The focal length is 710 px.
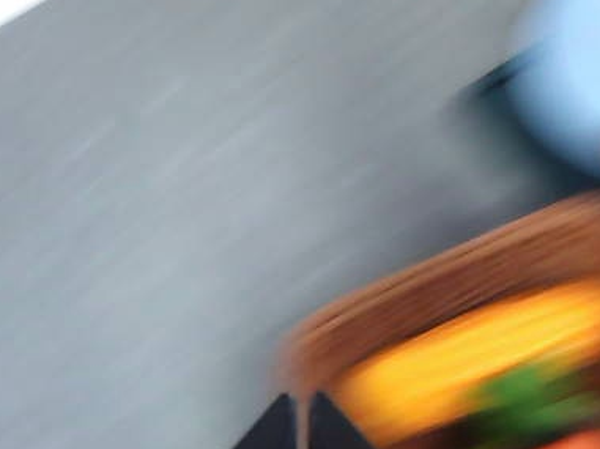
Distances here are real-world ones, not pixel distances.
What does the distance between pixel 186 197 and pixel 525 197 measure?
24.3cm

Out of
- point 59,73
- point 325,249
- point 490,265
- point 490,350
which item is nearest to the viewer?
point 490,350

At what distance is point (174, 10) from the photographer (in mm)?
650

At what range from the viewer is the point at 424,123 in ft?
1.64

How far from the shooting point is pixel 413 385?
0.35 meters

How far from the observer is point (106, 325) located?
0.50 metres

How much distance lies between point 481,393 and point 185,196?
0.919ft

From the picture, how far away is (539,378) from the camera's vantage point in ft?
1.12

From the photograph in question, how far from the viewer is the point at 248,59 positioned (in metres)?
0.59

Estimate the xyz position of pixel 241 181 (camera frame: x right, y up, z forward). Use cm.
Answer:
(-4.3, 3.1, 52.7)

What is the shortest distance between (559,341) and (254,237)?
225mm

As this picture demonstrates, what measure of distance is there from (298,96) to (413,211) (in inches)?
5.67

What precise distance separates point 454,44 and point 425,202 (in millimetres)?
134

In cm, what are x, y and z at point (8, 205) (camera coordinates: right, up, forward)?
(-23.8, 1.5, 59.2)

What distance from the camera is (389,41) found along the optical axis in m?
0.55

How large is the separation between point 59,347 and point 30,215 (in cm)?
12.8

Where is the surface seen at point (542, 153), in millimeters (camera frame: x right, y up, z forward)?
(154, 45, 455)

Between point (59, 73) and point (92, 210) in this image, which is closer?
point (92, 210)

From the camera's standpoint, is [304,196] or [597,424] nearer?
[597,424]

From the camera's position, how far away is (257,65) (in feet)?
1.91

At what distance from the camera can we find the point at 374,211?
477mm

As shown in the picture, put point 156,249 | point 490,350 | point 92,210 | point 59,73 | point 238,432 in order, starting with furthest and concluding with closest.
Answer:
1. point 59,73
2. point 92,210
3. point 156,249
4. point 238,432
5. point 490,350

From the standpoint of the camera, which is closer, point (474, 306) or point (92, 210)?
point (474, 306)
